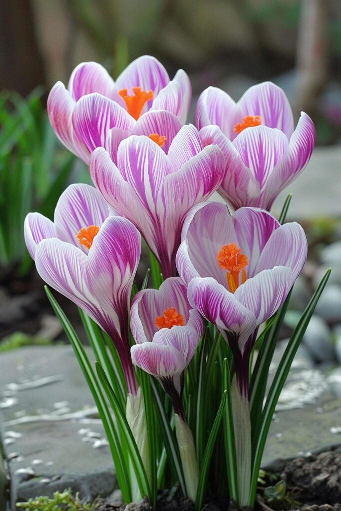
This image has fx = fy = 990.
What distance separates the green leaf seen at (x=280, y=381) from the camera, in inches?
14.7
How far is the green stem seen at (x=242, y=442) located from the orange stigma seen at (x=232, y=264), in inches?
2.8
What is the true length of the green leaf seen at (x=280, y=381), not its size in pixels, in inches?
3.6
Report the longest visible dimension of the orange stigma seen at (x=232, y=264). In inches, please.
0.6
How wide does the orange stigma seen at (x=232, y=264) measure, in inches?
0.4
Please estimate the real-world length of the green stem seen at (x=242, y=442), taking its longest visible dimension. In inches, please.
1.8
